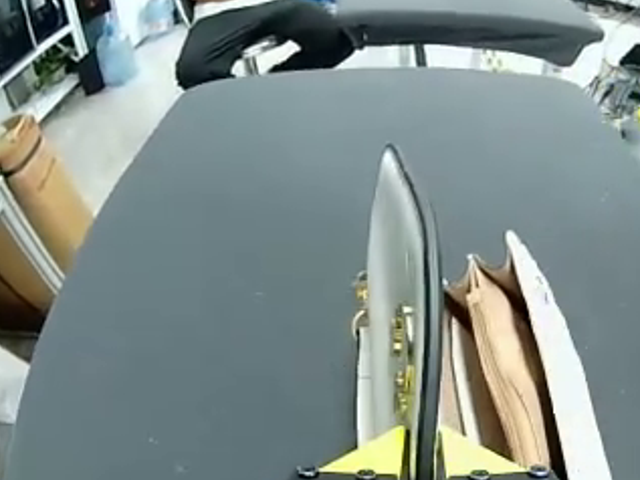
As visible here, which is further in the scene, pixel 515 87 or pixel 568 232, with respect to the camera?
pixel 515 87

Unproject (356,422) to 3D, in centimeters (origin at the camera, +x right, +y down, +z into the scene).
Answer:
(2.2, 12.7, 27.9)

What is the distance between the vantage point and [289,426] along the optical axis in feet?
0.94

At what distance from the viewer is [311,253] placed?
400 mm

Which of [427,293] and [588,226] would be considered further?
[588,226]

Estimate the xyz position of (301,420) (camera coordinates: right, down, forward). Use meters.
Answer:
(-0.017, 0.127, 0.287)

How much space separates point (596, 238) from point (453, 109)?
283 mm

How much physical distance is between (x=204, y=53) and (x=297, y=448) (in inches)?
51.36

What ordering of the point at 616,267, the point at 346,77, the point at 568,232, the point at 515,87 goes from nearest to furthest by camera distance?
the point at 616,267 → the point at 568,232 → the point at 515,87 → the point at 346,77

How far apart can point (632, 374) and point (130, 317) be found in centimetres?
44.6

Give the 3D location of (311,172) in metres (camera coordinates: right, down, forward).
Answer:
(-0.011, -0.077, 0.490)

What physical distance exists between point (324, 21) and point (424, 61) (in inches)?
18.25

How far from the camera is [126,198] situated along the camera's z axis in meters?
0.51

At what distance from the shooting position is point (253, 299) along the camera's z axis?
0.37m

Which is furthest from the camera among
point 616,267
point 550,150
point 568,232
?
point 550,150

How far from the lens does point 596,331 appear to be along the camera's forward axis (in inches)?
11.58

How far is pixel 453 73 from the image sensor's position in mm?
651

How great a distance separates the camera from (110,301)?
39.6 centimetres

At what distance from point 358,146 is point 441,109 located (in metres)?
0.14

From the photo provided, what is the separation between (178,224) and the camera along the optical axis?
0.46 m

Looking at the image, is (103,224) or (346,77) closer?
(103,224)

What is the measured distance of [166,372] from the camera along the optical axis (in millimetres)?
332

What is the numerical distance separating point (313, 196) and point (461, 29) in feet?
2.52
